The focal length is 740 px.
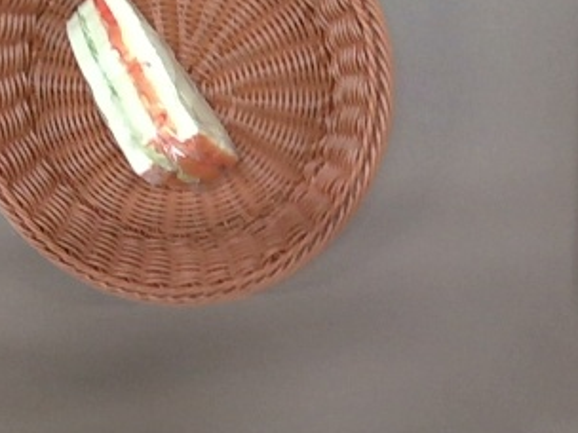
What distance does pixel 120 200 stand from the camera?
1.847ft

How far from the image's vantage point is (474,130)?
1.896 feet

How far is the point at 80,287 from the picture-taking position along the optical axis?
588mm

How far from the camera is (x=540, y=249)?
0.603m

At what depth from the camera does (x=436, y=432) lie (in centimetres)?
63.6

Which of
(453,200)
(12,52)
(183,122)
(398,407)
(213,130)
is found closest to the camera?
(183,122)

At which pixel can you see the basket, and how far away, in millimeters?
(270, 80), 545 millimeters

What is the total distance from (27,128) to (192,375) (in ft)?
0.781

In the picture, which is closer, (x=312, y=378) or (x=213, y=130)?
(x=213, y=130)

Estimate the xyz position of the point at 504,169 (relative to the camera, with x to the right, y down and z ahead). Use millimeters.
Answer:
(165, -34, 587)

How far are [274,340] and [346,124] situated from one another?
0.190 m

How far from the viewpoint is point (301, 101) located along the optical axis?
551 millimetres

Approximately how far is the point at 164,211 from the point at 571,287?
33.4cm

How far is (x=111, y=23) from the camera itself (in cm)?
48.7

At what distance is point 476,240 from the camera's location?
598 millimetres

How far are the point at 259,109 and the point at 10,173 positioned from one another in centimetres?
18.5

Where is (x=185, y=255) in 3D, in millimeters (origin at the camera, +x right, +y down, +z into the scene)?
(-79, 30, 559)

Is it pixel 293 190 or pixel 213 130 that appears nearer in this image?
pixel 213 130
